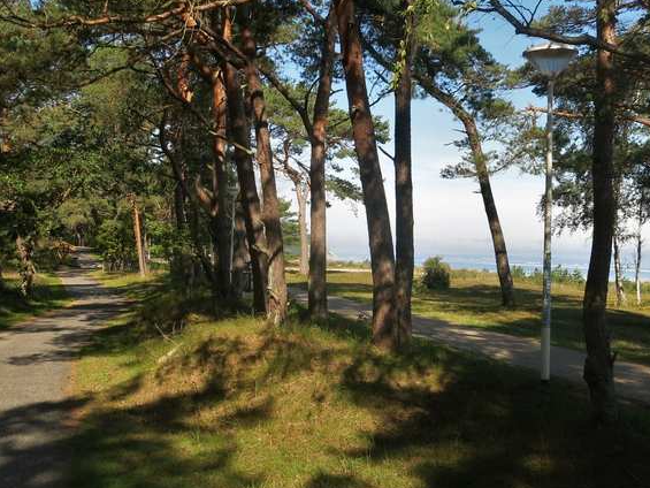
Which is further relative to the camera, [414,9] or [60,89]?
[60,89]

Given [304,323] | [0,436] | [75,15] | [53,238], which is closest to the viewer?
[0,436]

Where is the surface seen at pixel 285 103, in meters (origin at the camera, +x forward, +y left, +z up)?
(25.50, 1.53, 5.49)

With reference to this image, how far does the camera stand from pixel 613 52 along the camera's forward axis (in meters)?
5.69

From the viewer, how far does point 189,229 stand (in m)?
22.5

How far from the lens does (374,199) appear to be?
9980 millimetres

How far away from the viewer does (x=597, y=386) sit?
20.8 feet

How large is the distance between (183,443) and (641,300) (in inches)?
1046

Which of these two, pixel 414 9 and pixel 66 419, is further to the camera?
pixel 66 419

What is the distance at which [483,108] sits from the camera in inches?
823

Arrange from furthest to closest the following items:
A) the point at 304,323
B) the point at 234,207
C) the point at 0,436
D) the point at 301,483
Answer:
the point at 234,207, the point at 304,323, the point at 0,436, the point at 301,483

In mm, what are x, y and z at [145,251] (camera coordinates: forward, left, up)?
(45214, 12438, -519)

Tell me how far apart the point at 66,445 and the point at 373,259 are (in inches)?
204

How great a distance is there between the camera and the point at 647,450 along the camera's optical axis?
230 inches

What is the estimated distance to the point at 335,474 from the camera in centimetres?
590

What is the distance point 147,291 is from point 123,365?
62.6ft

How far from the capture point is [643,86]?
9711 millimetres

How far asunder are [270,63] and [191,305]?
647 centimetres

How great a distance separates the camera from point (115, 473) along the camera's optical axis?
5.91m

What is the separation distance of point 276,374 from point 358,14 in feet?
24.6

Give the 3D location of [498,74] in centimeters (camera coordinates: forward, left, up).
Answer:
(2015, -531, 519)

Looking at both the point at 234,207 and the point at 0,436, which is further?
the point at 234,207

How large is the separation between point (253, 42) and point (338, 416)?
8.19m
